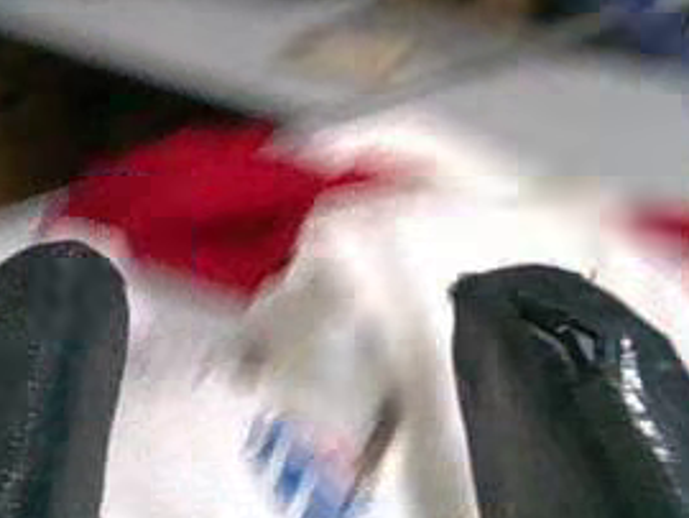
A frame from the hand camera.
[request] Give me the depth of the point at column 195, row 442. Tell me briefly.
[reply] Around 36.5 cm.
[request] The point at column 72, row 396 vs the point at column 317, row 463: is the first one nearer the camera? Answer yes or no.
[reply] yes
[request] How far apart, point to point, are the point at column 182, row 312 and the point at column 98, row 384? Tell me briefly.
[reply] Close to 51.2 cm.
